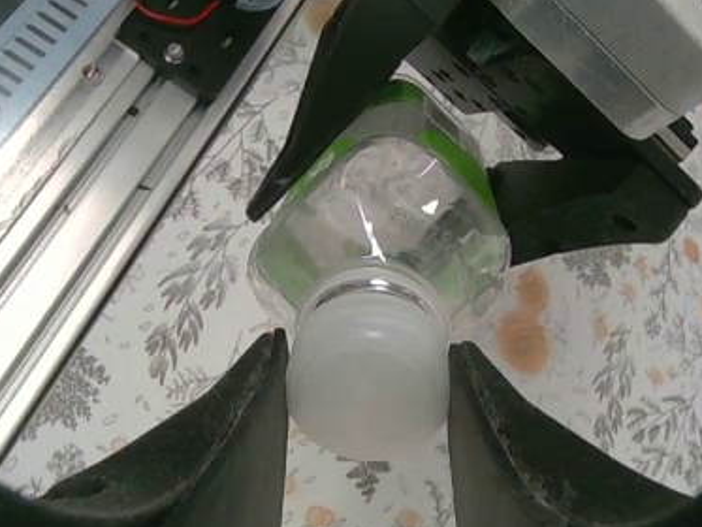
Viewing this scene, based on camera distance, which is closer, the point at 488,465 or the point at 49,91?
the point at 488,465

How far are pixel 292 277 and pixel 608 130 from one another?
0.296 feet

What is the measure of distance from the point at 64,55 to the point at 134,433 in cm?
22.4

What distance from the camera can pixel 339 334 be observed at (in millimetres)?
140

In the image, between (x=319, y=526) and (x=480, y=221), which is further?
(x=319, y=526)

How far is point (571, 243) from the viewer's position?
0.22 metres

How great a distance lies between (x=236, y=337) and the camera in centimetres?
43.7

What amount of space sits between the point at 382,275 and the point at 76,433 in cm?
28.8

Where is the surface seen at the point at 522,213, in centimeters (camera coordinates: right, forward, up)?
(5.2, 22.3, 1.5)

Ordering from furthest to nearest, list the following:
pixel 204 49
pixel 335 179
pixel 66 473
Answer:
pixel 204 49 > pixel 66 473 > pixel 335 179

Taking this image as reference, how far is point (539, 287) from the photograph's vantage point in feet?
1.79

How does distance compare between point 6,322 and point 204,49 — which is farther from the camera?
point 204,49

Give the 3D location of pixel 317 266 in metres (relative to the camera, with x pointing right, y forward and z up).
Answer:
(-0.008, 0.189, -0.001)

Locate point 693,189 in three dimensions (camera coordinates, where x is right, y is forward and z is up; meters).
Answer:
(0.089, 0.188, 0.019)

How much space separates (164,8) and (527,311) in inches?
12.64

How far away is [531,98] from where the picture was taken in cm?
20.8

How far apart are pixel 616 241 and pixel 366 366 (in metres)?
0.10

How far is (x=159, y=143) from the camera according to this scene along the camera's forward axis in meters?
0.45

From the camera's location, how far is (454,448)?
0.13m

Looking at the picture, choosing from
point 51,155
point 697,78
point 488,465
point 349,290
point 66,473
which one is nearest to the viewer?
point 488,465

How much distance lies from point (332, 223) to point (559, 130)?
76 millimetres

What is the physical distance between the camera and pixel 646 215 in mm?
190

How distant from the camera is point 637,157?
0.618 ft
